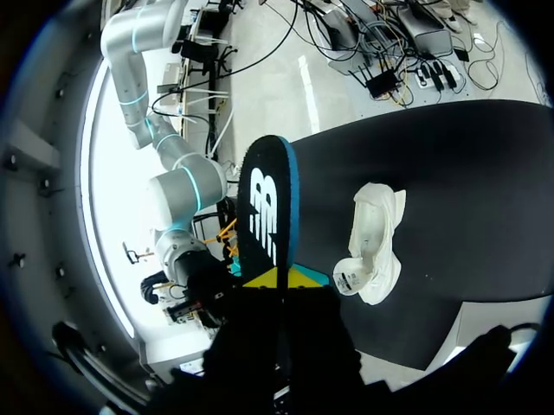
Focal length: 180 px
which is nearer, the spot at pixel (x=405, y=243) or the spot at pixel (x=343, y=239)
The spot at pixel (x=405, y=243)
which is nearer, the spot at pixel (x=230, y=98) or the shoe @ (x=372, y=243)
The shoe @ (x=372, y=243)
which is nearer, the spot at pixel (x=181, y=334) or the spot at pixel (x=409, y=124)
The spot at pixel (x=409, y=124)
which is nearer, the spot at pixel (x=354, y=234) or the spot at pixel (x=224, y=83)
The spot at pixel (x=354, y=234)
